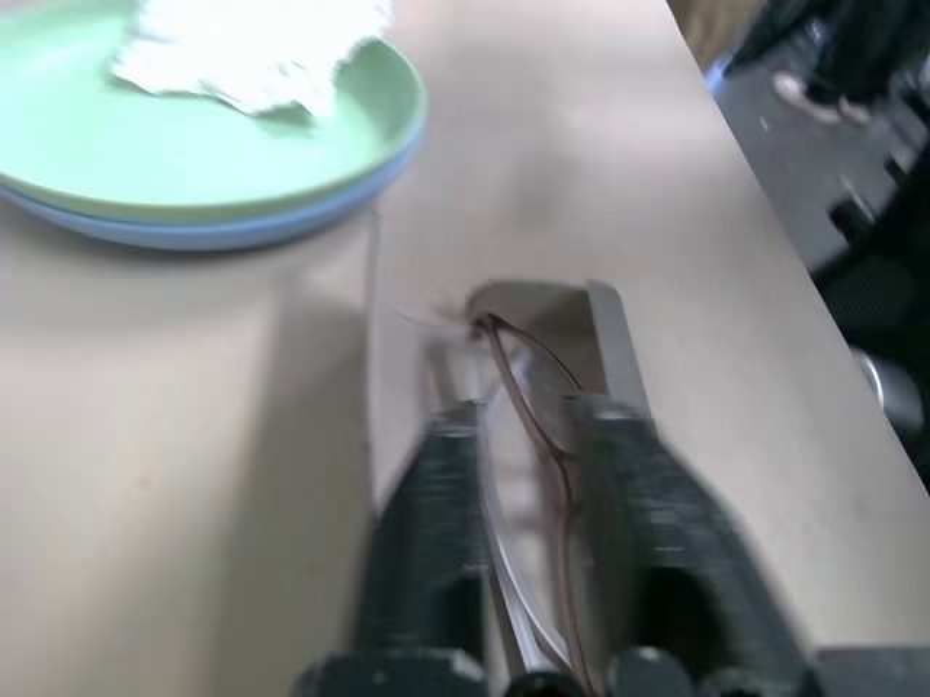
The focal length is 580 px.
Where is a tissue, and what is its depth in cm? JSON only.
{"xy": [259, 57], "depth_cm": 27.7}
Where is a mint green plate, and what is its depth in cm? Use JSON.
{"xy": [92, 145], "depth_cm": 23.6}
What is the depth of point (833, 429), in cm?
21.6
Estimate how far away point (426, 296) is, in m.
0.22
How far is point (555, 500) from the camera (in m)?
0.16
